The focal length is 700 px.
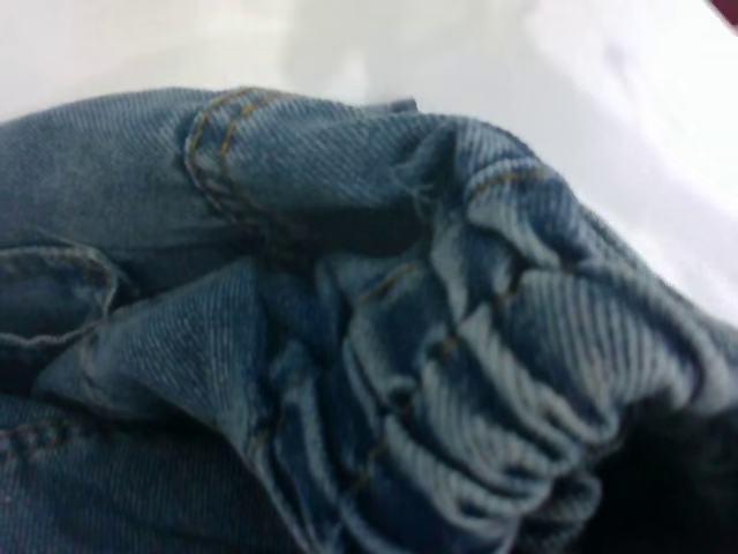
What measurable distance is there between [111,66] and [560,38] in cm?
26.5

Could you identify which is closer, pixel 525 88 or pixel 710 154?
pixel 525 88

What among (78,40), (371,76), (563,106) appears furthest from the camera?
(563,106)

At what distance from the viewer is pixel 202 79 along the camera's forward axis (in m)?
0.33

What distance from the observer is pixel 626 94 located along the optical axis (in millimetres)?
450

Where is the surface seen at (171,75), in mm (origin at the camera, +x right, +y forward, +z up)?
(-91, 319, 94)

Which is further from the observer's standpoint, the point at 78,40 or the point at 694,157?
the point at 694,157

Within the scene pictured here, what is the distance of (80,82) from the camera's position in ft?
0.98

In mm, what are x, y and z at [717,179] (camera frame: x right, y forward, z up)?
(230, 480, 72)

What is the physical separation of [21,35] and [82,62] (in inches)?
0.99

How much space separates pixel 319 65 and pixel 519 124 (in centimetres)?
12.4

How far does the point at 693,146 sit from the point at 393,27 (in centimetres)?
22.4

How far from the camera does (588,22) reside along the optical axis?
44.4 cm

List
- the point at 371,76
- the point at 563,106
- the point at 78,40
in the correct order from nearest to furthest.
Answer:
the point at 78,40, the point at 371,76, the point at 563,106

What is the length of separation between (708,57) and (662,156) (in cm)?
9.8

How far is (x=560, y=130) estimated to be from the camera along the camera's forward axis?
423 mm

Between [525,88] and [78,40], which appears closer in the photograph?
[78,40]

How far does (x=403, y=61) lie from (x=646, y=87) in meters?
0.18

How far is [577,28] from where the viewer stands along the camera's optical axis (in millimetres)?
439

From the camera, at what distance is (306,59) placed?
35.4 cm

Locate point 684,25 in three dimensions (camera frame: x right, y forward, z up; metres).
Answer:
(0.211, 0.488, 0.178)

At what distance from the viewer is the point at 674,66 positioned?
0.47m

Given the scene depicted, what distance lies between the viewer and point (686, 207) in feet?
1.52
